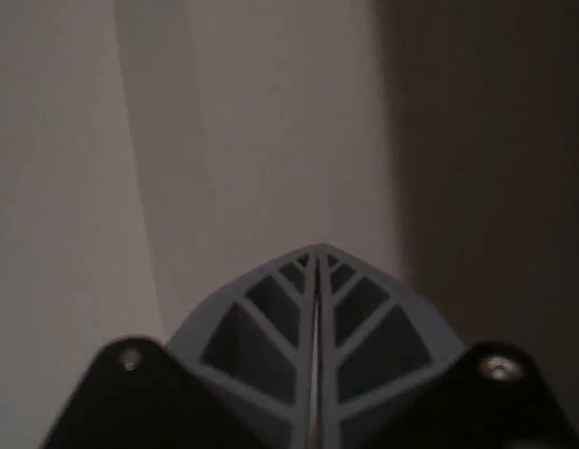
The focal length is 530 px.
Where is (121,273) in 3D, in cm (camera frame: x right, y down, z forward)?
(-13.4, 4.2, 43.3)

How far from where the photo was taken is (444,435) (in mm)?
70

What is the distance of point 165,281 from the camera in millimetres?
431

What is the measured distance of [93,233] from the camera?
41.9 centimetres

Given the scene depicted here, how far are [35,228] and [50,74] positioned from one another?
11.7 cm

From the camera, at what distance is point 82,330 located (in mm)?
430

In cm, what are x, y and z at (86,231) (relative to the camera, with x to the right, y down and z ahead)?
(-15.8, 0.9, 41.7)

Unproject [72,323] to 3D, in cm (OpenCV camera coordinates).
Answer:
(-16.9, 8.0, 42.6)

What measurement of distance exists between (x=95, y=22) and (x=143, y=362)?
370 mm

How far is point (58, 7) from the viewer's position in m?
0.373

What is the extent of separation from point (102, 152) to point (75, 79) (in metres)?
0.060

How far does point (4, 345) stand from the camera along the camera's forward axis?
1.341 ft

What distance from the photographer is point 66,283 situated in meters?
0.418

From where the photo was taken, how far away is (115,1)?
381 millimetres

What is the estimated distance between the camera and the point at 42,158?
393 millimetres

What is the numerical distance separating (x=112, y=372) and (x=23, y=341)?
0.381 m
